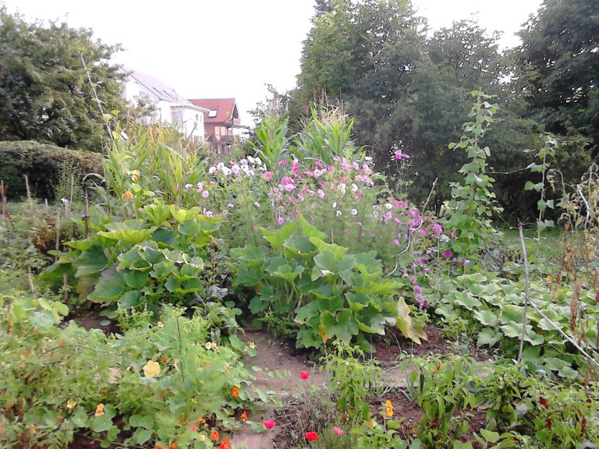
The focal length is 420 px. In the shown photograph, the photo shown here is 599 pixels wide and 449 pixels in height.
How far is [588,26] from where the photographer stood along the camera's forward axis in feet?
32.7

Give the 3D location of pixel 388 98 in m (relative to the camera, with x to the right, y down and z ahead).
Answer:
(2.15, -3.04, 10.05)

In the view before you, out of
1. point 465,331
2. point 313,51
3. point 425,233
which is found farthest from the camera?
point 313,51

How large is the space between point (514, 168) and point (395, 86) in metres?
3.35

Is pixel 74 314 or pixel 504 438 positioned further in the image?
pixel 74 314

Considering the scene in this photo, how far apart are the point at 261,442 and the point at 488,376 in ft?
3.12

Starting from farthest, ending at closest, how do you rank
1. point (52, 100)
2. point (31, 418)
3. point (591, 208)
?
1. point (52, 100)
2. point (591, 208)
3. point (31, 418)

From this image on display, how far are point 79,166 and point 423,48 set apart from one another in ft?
24.8

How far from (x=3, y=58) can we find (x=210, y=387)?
15.9 metres

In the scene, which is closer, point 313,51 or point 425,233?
point 425,233

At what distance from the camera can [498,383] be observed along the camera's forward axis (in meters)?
1.58

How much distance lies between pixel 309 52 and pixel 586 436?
1100 cm

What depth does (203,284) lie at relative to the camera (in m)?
2.84

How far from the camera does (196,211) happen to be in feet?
10.3

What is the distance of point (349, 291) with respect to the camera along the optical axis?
2.57 metres

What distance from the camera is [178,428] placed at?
1.56 m

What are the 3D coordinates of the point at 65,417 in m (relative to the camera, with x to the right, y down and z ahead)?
(-0.84, 0.69, 1.49)

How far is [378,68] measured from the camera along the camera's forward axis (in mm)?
9844

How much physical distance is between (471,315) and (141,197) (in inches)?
110

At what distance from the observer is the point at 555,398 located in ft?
4.81

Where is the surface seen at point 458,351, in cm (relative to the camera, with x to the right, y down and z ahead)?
(89, 71, 234)

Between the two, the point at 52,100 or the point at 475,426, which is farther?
the point at 52,100

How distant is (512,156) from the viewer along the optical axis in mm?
9219
